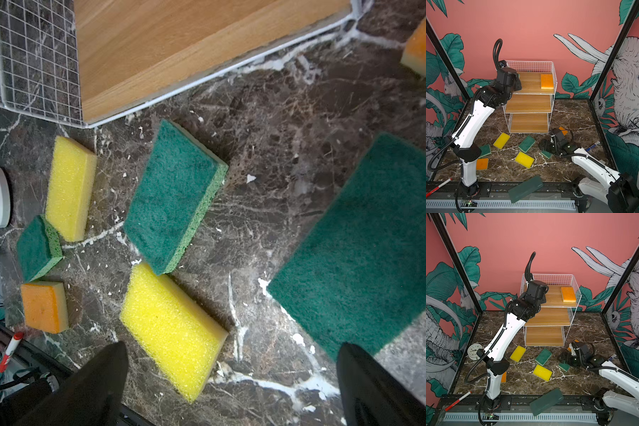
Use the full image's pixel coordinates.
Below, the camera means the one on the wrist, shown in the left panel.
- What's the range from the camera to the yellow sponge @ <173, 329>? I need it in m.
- That's 0.221 m.
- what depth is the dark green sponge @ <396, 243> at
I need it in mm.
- The depth is 127 mm.
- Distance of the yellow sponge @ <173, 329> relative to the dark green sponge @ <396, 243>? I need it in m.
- ~0.188 m
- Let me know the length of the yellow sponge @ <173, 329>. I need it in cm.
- 11.6 cm.
